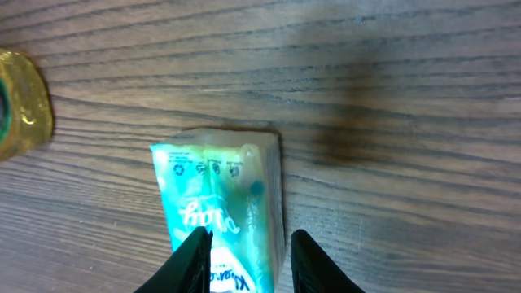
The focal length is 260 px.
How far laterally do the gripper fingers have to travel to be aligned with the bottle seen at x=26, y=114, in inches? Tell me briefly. Just about 4.8 inches left.
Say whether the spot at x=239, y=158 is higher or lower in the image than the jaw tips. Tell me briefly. The spot at x=239, y=158 is higher in the image.
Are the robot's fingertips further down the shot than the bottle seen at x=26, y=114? Yes.
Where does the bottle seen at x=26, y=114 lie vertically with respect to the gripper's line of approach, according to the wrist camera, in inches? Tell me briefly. About 1.1 inches up.
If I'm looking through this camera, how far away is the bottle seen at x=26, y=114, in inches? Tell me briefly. I'd estimate 5.4 inches.
